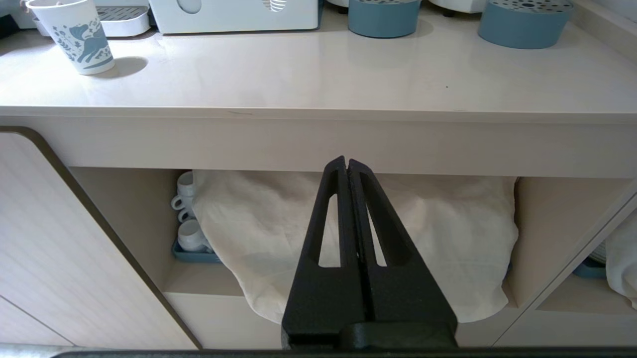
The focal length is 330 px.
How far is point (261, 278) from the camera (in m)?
0.728
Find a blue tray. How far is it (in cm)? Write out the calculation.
Position in the image: (186, 256)
Opposite edges: (171, 248), (216, 263)
Apparent size = √((216 − 171)² + (263 − 248)²) = 47 px
Actual size ≈ 11.2 cm
Depth = focal length × actual size / apparent size = 330 × 11.2 / 47 = 78.6 cm
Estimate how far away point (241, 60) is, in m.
0.484
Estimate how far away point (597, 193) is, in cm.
49.0
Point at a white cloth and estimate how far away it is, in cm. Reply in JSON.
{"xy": [253, 205], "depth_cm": 70.7}
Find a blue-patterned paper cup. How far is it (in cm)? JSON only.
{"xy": [69, 19], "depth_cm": 41.2}
